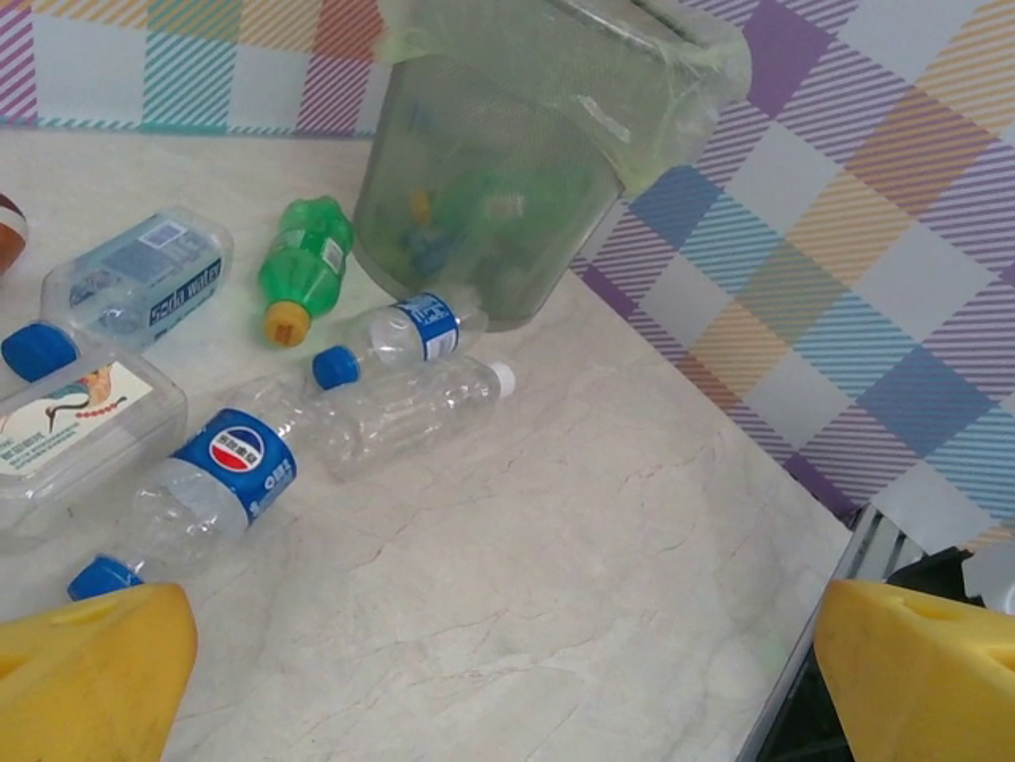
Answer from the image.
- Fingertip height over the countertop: 254 millimetres
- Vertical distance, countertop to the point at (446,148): 150 millimetres
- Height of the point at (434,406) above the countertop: 55 millimetres
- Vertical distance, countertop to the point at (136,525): 40 millimetres
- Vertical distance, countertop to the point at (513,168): 164 millimetres
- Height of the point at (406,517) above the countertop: 0 millimetres
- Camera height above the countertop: 333 millimetres
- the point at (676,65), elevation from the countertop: 278 millimetres
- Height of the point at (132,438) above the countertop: 50 millimetres
